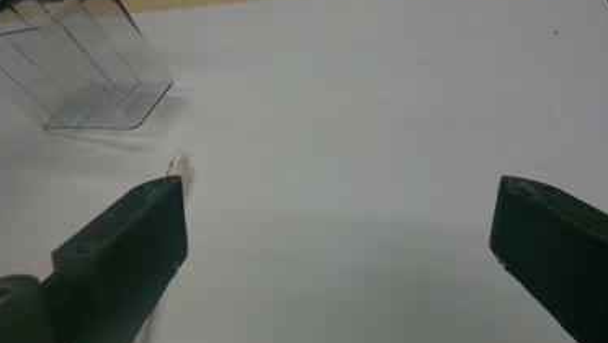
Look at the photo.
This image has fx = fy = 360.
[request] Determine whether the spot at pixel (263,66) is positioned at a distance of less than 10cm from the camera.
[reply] no
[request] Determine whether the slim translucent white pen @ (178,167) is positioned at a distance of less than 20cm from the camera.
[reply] no
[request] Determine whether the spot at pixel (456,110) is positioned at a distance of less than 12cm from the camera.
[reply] no
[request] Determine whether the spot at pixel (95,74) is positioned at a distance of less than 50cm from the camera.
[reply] yes
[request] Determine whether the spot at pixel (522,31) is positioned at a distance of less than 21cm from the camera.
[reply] no
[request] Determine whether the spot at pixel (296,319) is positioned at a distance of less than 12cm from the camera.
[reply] no
